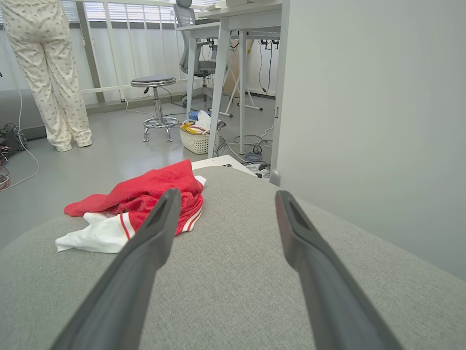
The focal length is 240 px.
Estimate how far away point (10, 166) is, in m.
1.571
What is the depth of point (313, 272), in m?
0.069
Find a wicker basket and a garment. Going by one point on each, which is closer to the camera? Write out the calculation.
Wicker basket: pixel (194, 141), depth ~ 152.2 cm
Garment: pixel (35, 18), depth ~ 124.5 cm
Comparison: 124.5 < 152.2
Closer to the camera: garment
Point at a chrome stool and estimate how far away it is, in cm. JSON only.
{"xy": [153, 81], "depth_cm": 164.2}
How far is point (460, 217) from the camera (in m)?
0.418
